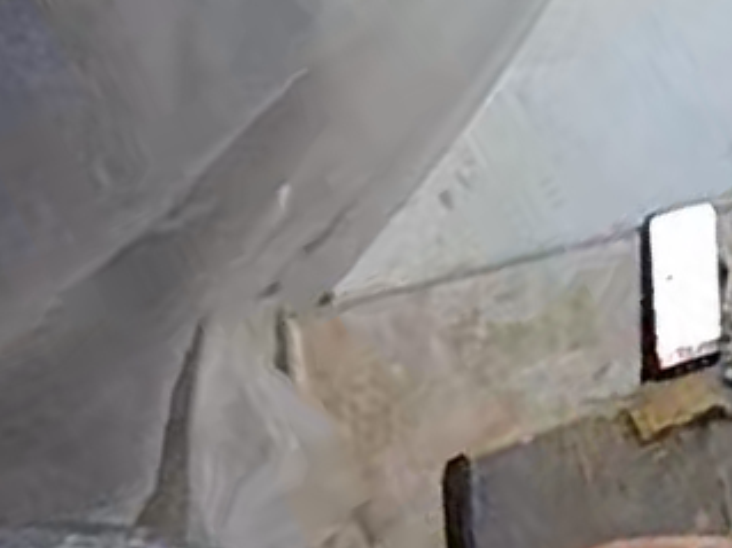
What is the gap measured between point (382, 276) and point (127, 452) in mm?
239

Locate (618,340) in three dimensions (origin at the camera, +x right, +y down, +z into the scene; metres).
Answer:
(0.232, 0.061, 1.309)

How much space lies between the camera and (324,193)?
1124 mm

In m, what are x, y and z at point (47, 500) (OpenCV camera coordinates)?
(-0.224, 0.160, 1.085)

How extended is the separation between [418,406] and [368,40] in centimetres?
32.2

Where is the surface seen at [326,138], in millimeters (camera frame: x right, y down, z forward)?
(-29, -104, 1107)

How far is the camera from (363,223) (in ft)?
3.78

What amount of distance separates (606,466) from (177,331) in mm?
450

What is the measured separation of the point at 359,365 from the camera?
3.925 ft

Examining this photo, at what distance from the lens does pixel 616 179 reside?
1.27 metres

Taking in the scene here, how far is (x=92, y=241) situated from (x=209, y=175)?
96 millimetres

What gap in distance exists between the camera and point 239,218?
1.10 metres

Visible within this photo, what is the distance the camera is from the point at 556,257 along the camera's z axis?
4.134 ft

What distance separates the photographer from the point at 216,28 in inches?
41.40

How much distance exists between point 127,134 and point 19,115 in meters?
0.08

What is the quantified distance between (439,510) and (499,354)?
0.14 metres

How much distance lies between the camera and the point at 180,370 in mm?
1109

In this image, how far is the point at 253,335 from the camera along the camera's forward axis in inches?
44.69
